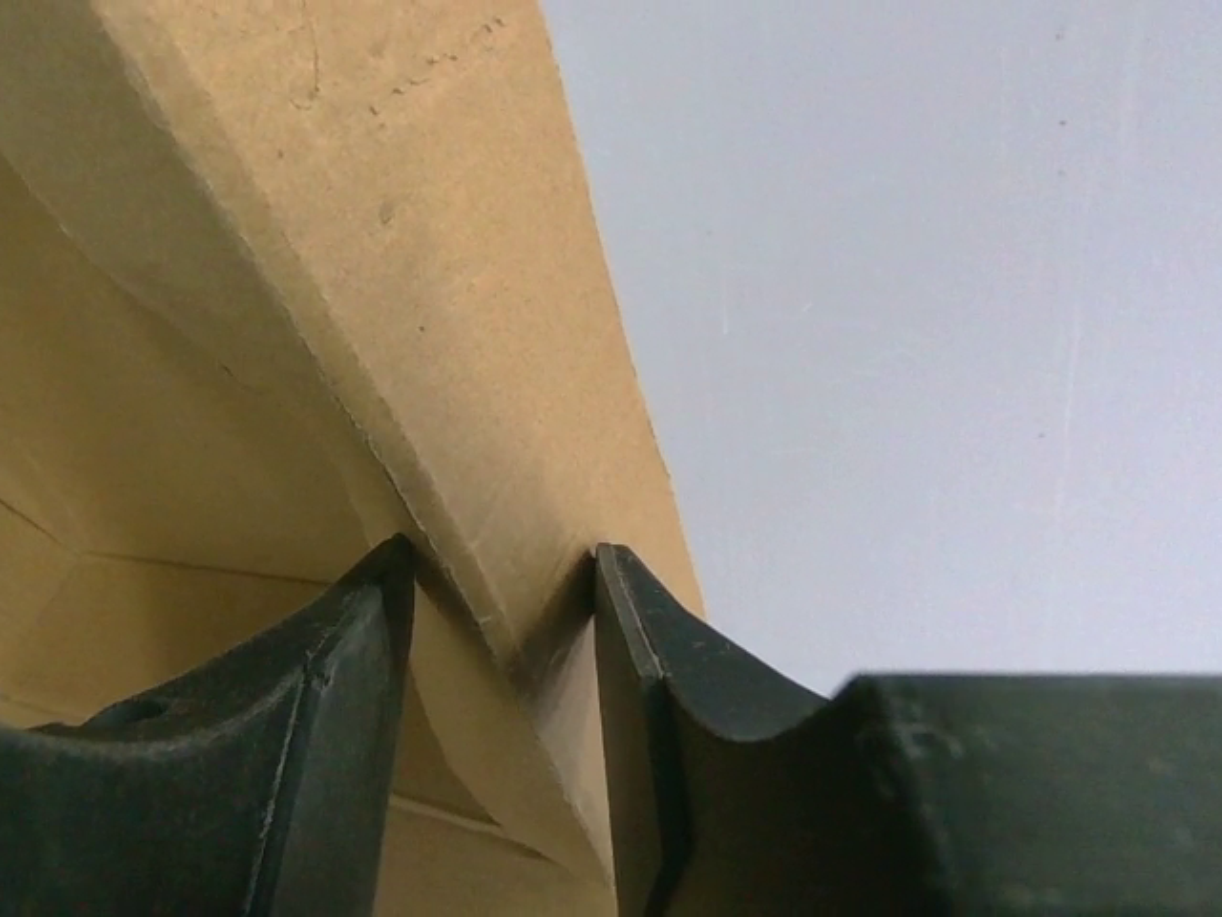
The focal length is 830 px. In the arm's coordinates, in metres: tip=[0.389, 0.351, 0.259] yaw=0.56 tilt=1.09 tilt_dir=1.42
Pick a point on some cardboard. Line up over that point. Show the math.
Cardboard: at (69, 488)
Where the gripper would land: (506, 558)
Error right in the image ≈ 0.011 m (measured parallel to the ground, though from here the point appears left of the landing spot)
Error up in the image ≈ -0.011 m (measured parallel to the ground, though from here the point appears above the landing spot)
Image right, in the arm's axes = (cos(yaw), sin(yaw)) = (cos(0.56), sin(0.56)) = (0.847, 0.531)
Image up, in the arm's axes = (-sin(yaw), cos(yaw)) = (-0.531, 0.847)
Move = error right · image right + error up · image up = 0.011 · (0.847, 0.531) + (-0.011) · (-0.531, 0.847) = (0.015, -0.003) m
Goal = tip + move = (0.389, 0.351) + (0.015, -0.003) = (0.404, 0.348) m
Length of the move = √(0.015² + (-0.003)²) = 0.015 m
Lined up before the move (within 0.02 m)? 0.015 < 0.02, so yes
